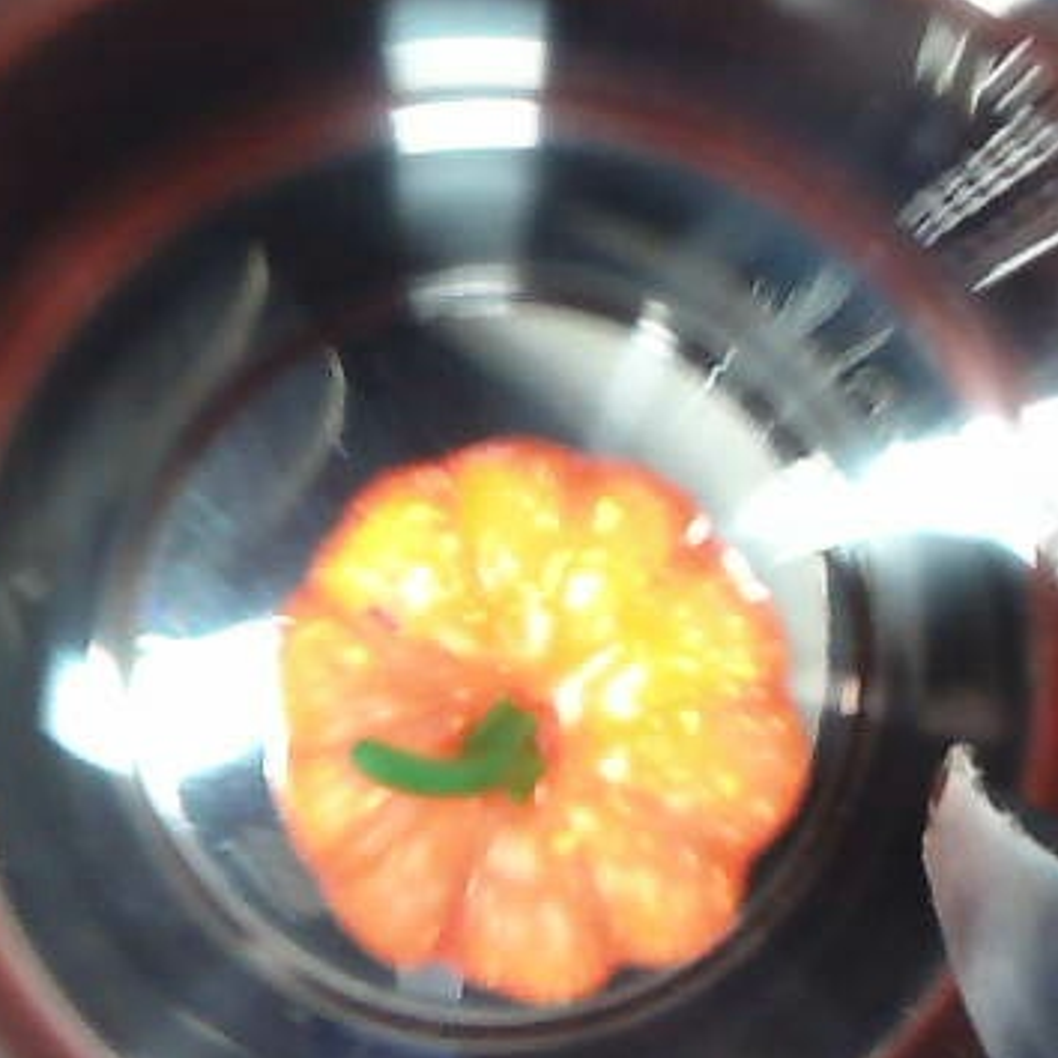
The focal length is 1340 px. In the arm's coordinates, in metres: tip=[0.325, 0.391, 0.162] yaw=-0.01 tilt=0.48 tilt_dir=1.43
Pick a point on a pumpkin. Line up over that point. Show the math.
Pumpkin: at (548, 715)
Where the gripper would land: (440, 774)
Error right in the image ≈ 0.015 m
Error up in the image ≈ 0.007 m
Image right, in the arm's axes = (cos(yaw), sin(yaw)) = (cos(-0.01), sin(-0.01)) = (1.000, -0.010)
Image up, in the arm's axes = (-sin(yaw), cos(yaw)) = (0.010, 1.000)
Move = error right × image right + error up × image up = 0.015 × (1.000, -0.010) + 0.007 × (0.010, 1.000) = (0.015, 0.007) m
New position = tip + move = (0.325, 0.391) + (0.015, 0.007) = (0.340, 0.398) m
Distance to move = √(0.015² + 0.007²) = 0.017 m
Lined up already (within 0.02 m)? 0.017 < 0.02, so yes
